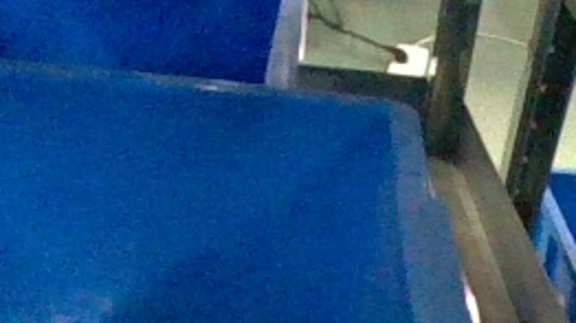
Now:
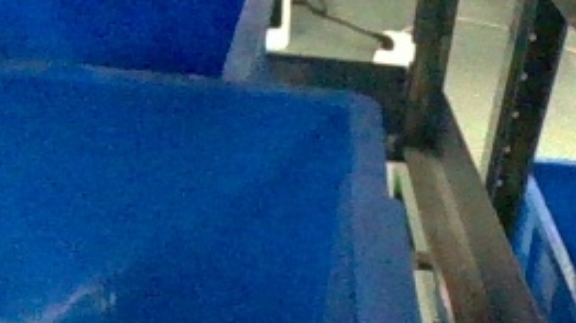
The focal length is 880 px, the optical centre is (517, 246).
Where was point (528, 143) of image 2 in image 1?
[546, 153]
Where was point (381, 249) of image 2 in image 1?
[426, 249]
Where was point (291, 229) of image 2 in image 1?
[330, 229]
